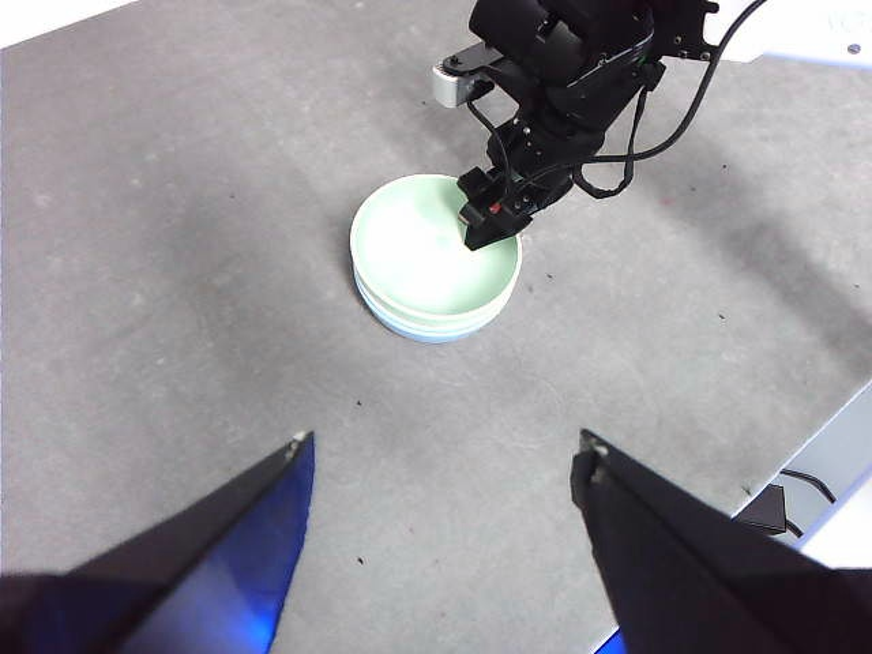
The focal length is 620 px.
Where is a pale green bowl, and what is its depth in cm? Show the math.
Location: (416, 266)
Opposite edges: (370, 198), (495, 315)
Apparent size = sqrt((495 - 370)^2 + (315 - 198)^2) = 171 px
Actual size: about 14.7 cm
Distance = focal length * actual size / apparent size = 620 * 14.7 / 171 = 53.3 cm
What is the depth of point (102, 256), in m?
0.545
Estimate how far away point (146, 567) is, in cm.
7.9
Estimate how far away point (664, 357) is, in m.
0.560
